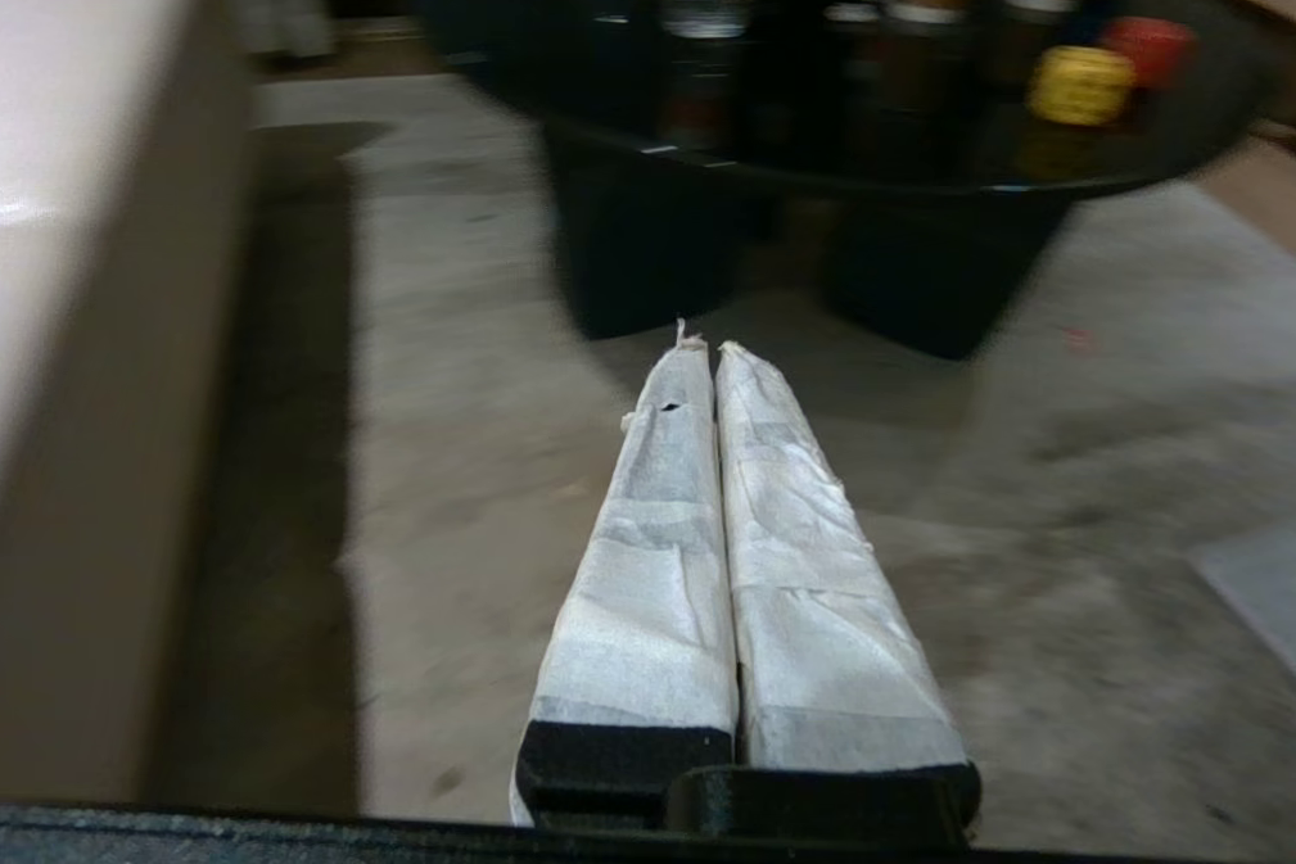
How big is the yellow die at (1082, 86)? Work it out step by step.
Actual size ≈ 7.9 cm
Opposite edges: (1034, 78), (1129, 94)
Size in pixels = √((1129 - 1034)² + (94 - 78)²) = 96 px
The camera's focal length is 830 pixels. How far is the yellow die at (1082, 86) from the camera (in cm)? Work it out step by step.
Depth = focal length × actual size / size in pixels = 830 × 7.9 / 96 = 68.3 cm
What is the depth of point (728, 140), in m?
0.671
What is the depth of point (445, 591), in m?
0.870
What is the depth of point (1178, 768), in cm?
75.8
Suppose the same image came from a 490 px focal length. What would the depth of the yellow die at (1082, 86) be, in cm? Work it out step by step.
Depth = focal length × actual size / size in pixels = 490 × 7.9 / 96 = 40.3 cm
